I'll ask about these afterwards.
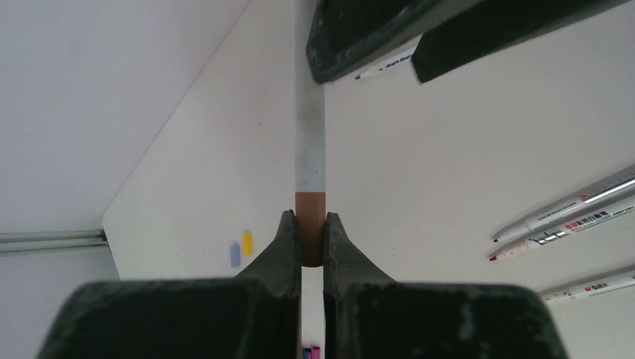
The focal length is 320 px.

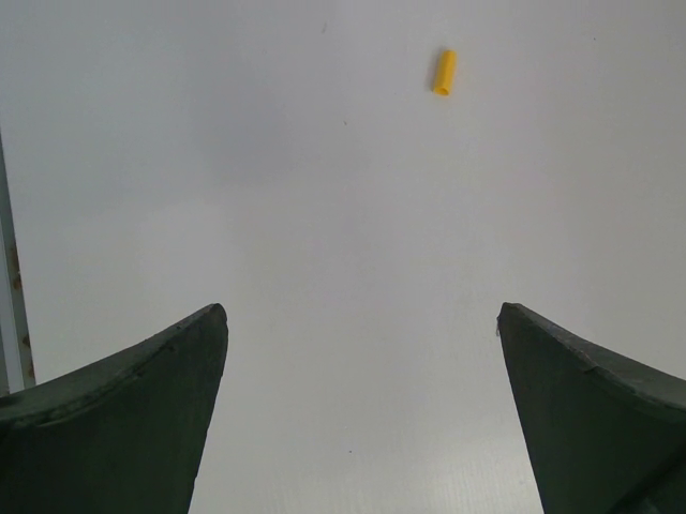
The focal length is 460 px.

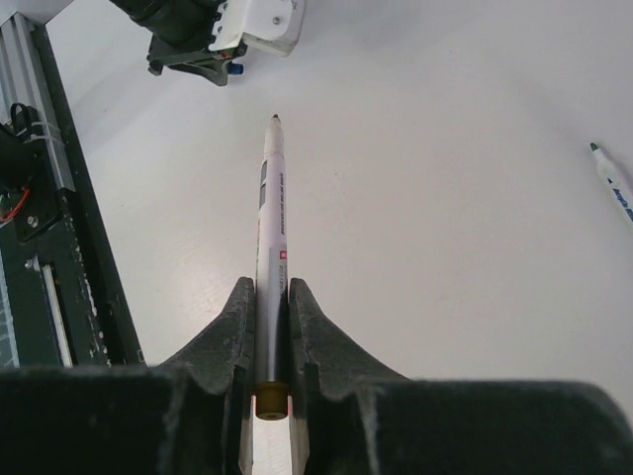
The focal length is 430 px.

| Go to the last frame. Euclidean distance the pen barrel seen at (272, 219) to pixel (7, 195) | 567 millimeters |
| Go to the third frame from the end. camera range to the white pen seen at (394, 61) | 367 millimeters |
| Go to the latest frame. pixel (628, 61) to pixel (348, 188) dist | 241 millimeters |
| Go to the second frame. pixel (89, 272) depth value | 329 millimeters |
